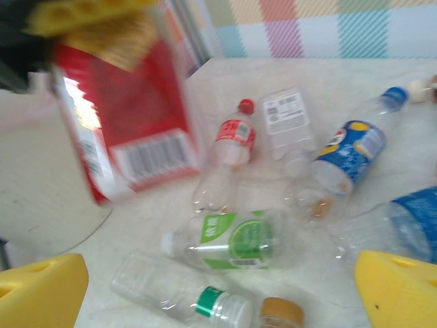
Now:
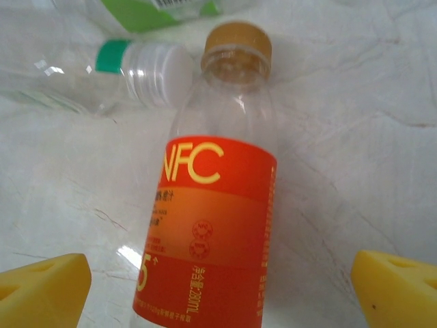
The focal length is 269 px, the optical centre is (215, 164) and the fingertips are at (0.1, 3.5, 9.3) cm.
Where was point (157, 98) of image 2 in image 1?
out of view
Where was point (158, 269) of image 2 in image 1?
out of view
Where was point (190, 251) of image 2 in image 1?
out of view
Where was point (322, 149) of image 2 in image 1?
out of view
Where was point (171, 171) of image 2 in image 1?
out of view
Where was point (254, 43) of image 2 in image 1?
[292, 316]
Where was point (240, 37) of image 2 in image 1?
[283, 313]
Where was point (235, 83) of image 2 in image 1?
out of view
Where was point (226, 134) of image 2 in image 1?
out of view
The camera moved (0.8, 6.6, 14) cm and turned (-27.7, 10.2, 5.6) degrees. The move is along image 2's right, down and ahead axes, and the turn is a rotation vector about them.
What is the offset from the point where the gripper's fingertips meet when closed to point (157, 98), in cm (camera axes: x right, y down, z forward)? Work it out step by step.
In image 1: out of view, so can't triangulate
Estimated depth ≈ 15.9 cm
Right of the camera = (x - centre x) × depth / focal length = (157 - 215) × 15.9 / 269 = -3.4 cm
Down from the camera = (y - centre y) × depth / focal length = (98 - 164) × 15.9 / 269 = -3.9 cm
Offset = (right, down, depth) - fingertips = (-3.4, -3.9, 15.9) - (0.1, 3.5, 9.3) = (-3.5, -7.4, 6.6) cm
Would the fingertips close on that exact spot? no
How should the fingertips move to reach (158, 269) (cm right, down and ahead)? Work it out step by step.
In image 1: out of view, so can't triangulate
Estimated depth ≈ 10.5 cm
Right of the camera = (x - centre x) × depth / focal length = (158 - 215) × 10.5 / 269 = -2.2 cm
Down from the camera = (y - centre y) × depth / focal length = (269 - 164) × 10.5 / 269 = 4.1 cm
Offset = (right, down, depth) - fingertips = (-2.2, 4.1, 10.5) - (0.1, 3.5, 9.3) = (-2.3, 0.6, 1.2) cm
Would the fingertips close on that exact spot? maybe
